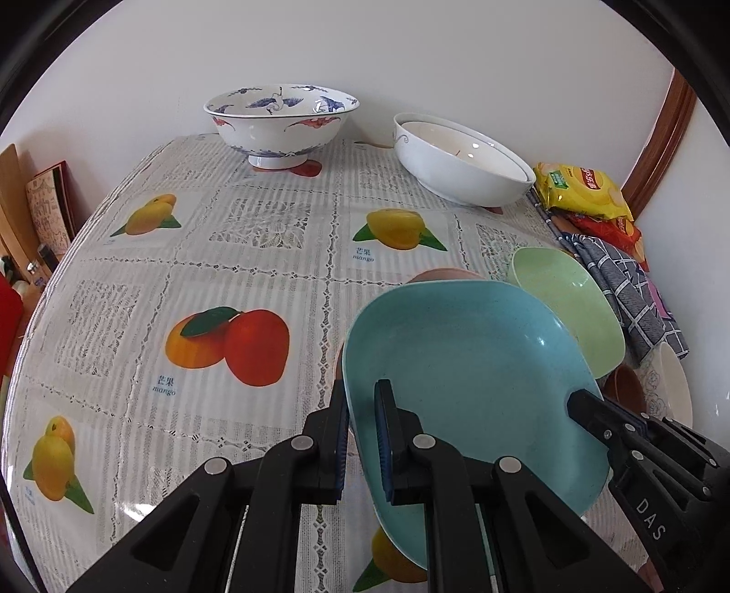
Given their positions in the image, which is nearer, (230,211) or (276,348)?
(276,348)

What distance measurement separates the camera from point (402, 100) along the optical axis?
331mm

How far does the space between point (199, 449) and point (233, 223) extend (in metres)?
0.18

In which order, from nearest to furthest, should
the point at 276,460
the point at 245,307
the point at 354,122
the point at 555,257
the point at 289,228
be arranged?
the point at 276,460 < the point at 245,307 < the point at 289,228 < the point at 555,257 < the point at 354,122

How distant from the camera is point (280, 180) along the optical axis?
26.9cm

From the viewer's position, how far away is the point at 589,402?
11.1cm

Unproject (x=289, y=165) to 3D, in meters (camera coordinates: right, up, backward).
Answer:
(-0.084, 0.178, -0.287)

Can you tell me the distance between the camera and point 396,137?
271mm

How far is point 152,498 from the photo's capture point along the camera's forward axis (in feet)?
0.32

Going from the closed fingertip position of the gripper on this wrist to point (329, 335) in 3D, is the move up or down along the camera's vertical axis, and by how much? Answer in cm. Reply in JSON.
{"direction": "up", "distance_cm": 2.3}

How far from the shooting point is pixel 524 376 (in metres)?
0.14

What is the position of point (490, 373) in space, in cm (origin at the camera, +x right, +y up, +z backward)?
(7.4, -3.2, -14.6)

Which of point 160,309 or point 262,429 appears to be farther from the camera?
point 160,309

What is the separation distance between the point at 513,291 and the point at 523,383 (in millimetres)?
58

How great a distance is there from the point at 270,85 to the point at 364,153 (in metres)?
0.17

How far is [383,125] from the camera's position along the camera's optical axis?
14.30 inches

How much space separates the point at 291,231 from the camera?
8.78 inches

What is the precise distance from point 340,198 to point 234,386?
0.20 m

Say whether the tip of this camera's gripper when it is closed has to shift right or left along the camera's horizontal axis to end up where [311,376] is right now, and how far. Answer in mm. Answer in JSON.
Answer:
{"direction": "left", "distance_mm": 28}

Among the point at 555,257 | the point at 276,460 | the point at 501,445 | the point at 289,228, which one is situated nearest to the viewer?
the point at 276,460

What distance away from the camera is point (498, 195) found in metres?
0.26

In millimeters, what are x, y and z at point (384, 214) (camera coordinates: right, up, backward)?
(22, 96, -248)

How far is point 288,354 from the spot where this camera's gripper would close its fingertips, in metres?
0.06

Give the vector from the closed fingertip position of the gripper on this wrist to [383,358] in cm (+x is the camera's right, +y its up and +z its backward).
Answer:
(1.2, 1.4, -1.0)

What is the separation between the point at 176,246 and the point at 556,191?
19.39 inches

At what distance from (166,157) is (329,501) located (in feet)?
1.44

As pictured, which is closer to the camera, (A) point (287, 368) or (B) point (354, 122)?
(A) point (287, 368)
